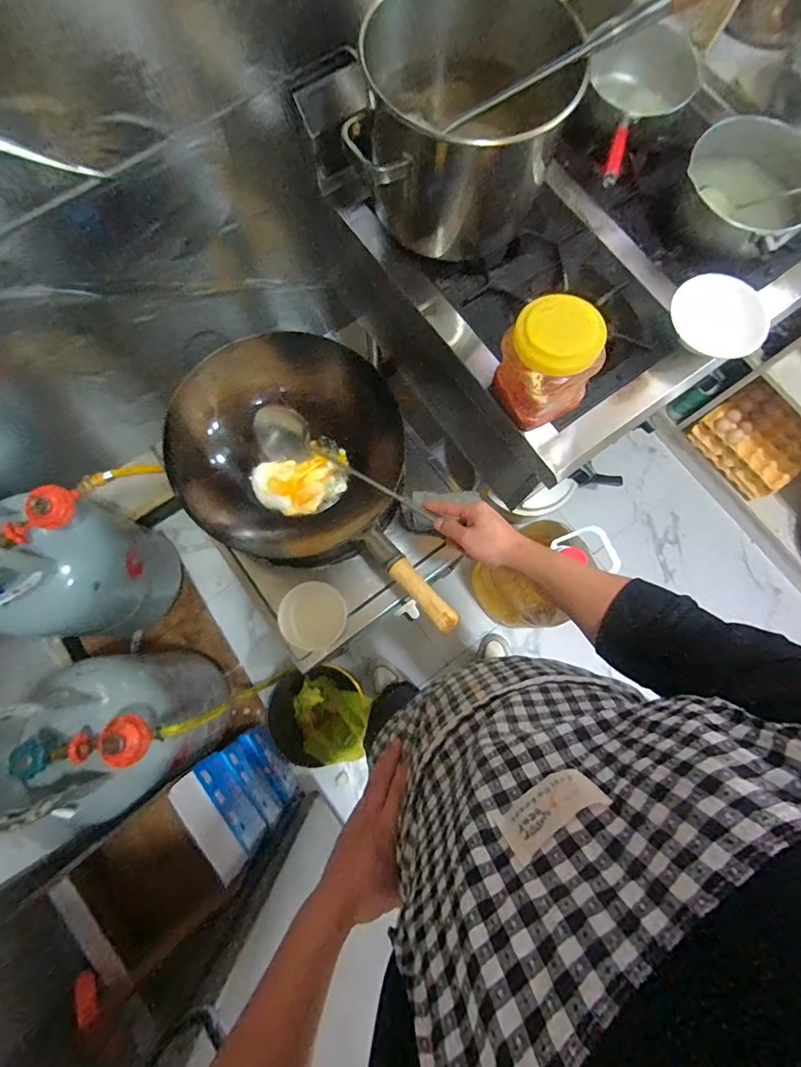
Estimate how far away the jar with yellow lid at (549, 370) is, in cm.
66.5
